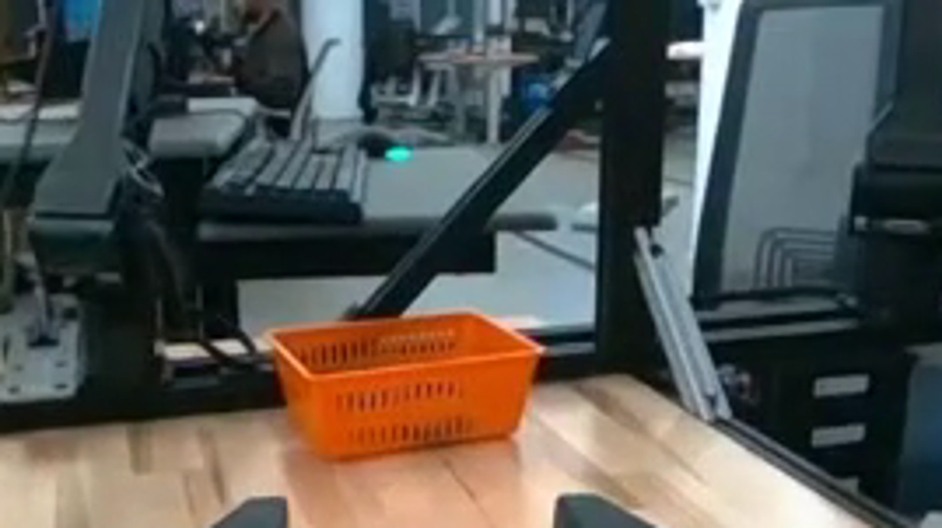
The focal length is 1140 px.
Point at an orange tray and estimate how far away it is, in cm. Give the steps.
Pixel: (404, 382)
Edge pixels: (284, 397), (534, 369)
Apparent span = √((534 − 284)² + (397 − 369)²) = 252 px
Real span ≈ 15.2 cm
Distance from the camera = focal length × real span / apparent span = 1140 × 15.2 / 252 = 68.8 cm
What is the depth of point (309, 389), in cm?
65.6
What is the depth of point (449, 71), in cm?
392.5
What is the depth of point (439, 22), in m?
4.010
